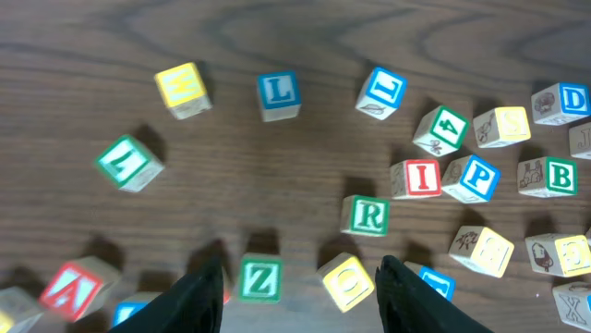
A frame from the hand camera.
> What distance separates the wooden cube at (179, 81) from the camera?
23 centimeters
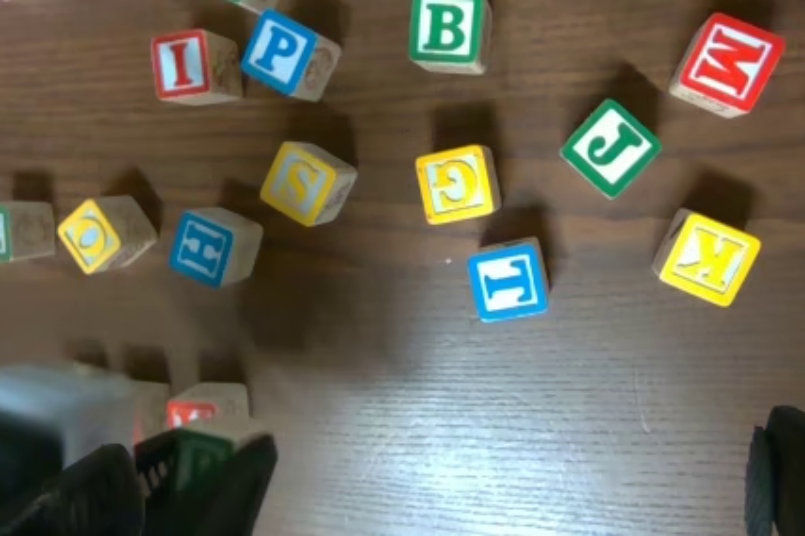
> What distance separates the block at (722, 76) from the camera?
23 centimeters
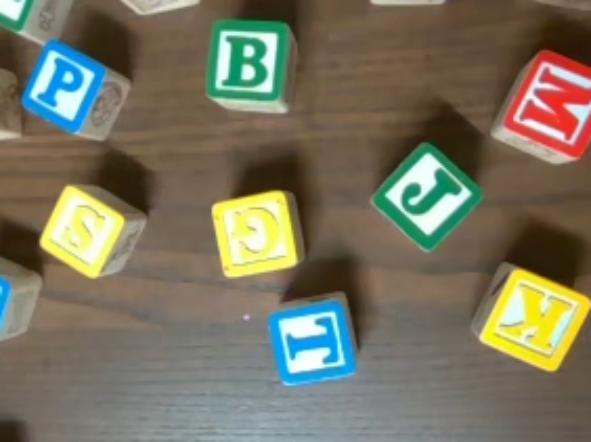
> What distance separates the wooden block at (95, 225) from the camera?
28 centimeters
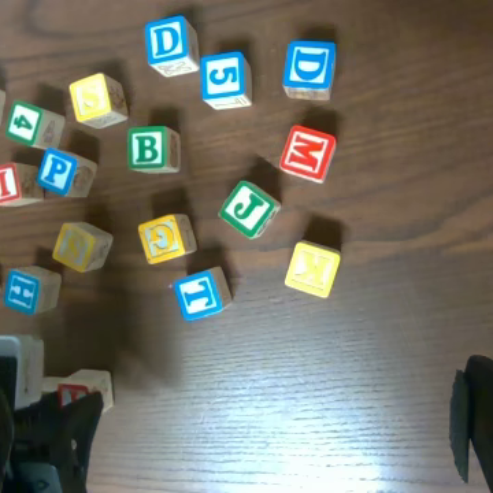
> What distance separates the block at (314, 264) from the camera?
29 centimeters
